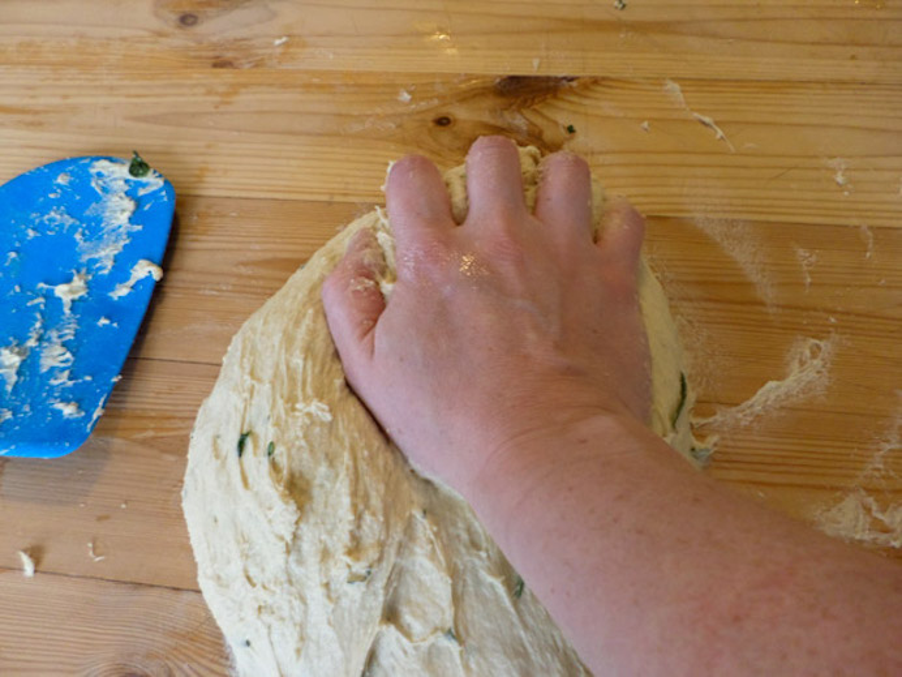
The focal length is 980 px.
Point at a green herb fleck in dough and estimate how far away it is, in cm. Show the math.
Location: (681, 399)
Endpoints: (674, 427), (684, 375)
Span in pixels = √((684 - 674)² + (427 - 375)²) = 53 px
Actual span ≈ 1.9 cm
Distance from the camera = focal length · actual span / span in pixels = 980 · 1.9 / 53 = 35.1 cm
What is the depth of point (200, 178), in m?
0.460
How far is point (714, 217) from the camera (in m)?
0.430
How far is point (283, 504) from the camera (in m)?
0.310
